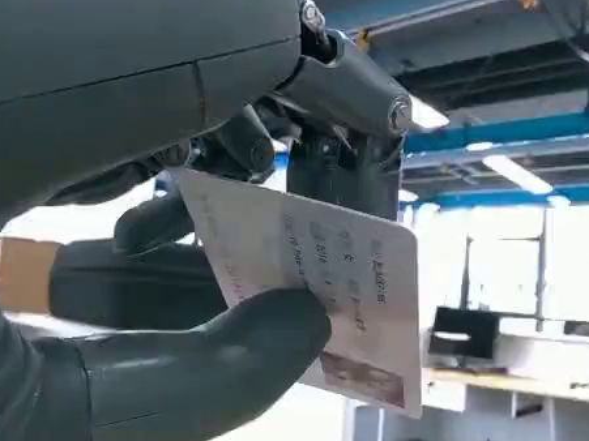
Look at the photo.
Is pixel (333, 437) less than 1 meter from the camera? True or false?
true

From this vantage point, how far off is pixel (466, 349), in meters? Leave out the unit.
2.58

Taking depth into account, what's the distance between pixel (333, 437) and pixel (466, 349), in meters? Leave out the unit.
2.12

